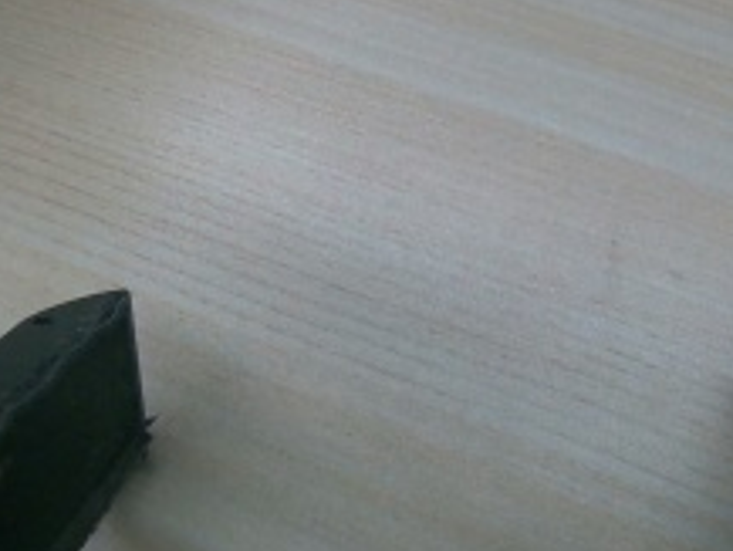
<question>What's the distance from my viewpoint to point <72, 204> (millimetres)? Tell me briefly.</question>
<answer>Somewhere near 123 mm.</answer>
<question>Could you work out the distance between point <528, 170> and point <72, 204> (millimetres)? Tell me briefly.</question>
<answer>75 mm or so.</answer>
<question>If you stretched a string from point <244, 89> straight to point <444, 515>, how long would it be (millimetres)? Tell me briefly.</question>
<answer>roughly 80 mm</answer>
